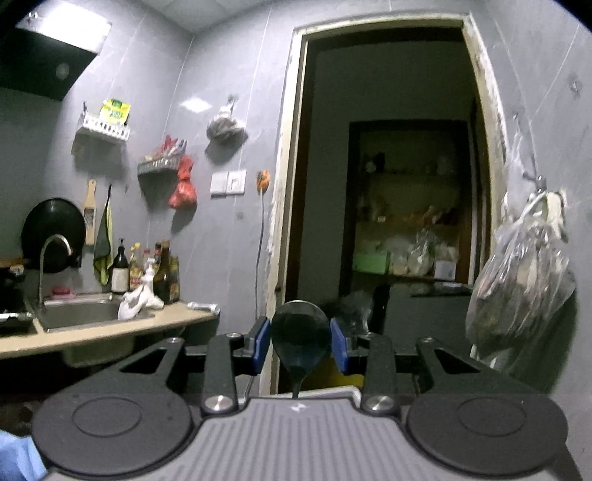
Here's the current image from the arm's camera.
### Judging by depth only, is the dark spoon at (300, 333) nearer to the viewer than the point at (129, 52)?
Yes

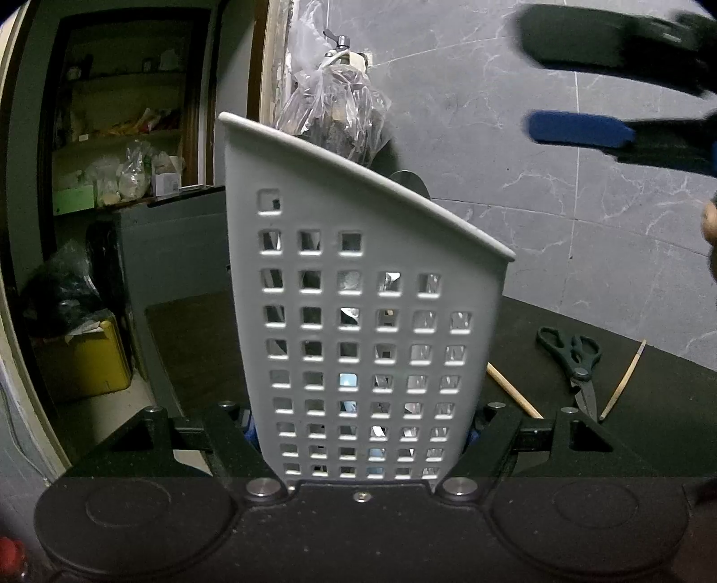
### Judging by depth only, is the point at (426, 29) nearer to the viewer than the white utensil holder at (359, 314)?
No

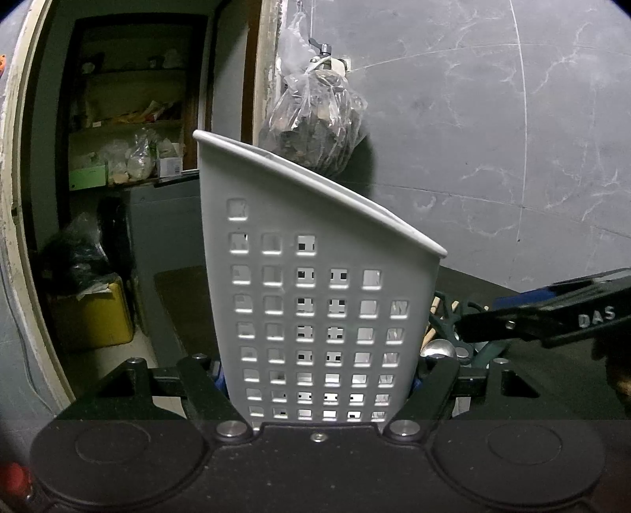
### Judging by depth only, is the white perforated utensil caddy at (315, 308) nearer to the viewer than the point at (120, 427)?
No

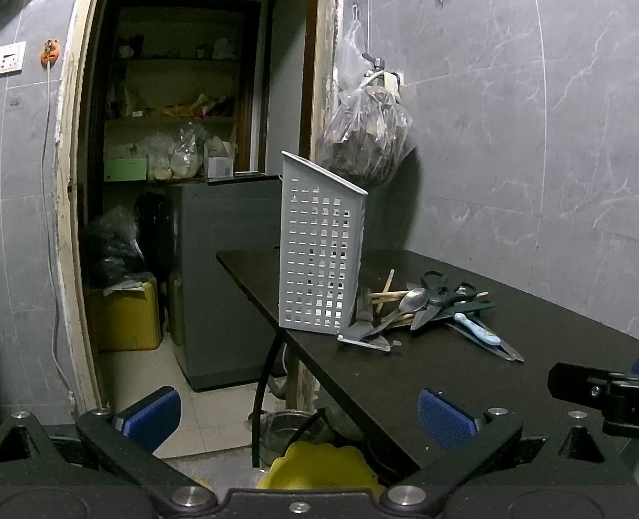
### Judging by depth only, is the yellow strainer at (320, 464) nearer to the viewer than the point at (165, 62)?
Yes

